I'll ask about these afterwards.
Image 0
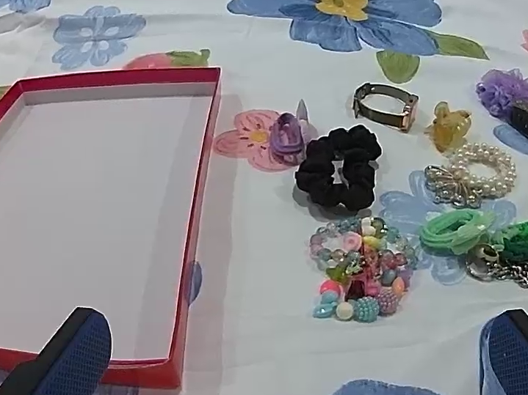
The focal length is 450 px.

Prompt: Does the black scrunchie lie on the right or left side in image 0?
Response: right

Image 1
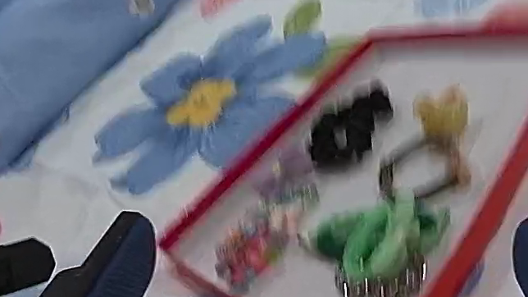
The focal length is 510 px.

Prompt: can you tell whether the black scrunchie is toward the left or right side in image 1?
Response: right

